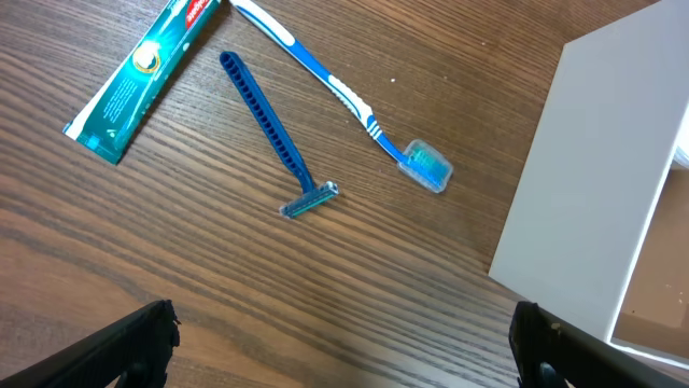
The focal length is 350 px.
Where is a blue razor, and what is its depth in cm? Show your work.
Location: (317, 195)
Edge pixels: (233, 53), (313, 207)
Apparent span = √((313 − 233)² + (207 − 53)²) = 174 px
Actual span ≈ 11.0 cm
Depth = focal length × actual span / apparent span = 350 × 11.0 / 174 = 22.1 cm
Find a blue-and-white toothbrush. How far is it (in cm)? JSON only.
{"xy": [424, 165], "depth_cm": 23.5}
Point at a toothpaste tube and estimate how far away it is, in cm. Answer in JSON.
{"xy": [103, 124], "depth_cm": 21.4}
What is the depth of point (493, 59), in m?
0.252
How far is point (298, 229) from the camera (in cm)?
24.3
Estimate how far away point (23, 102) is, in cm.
21.5
